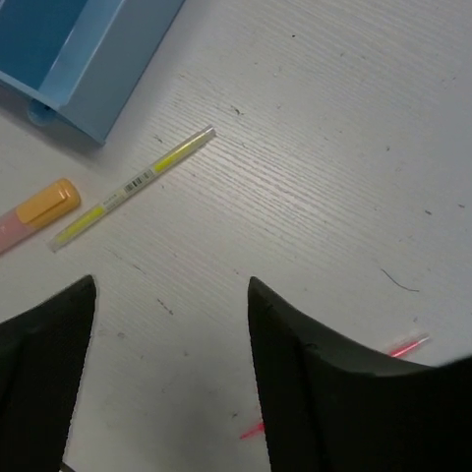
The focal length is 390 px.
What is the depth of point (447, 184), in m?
0.26
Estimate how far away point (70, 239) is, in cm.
29.5
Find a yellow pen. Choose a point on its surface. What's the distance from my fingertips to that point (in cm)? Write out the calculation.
Where the fingertips would meet: pixel (170, 284), depth ≈ 14.9 cm
Yellow pen: pixel (201, 138), depth ≈ 28.6 cm
Forward = object depth - fingertip depth = 28.6 - 14.9 = 13.7 cm
Right of the fingertips ≈ 1.7 cm
Down from the fingertips ≈ -9.4 cm
Straight-line distance = sqrt(forward^2 + right^2 + down^2) = sqrt(13.7^2 + 1.7^2 + (-9.4)^2) = 16.7 cm
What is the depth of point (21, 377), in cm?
7.8
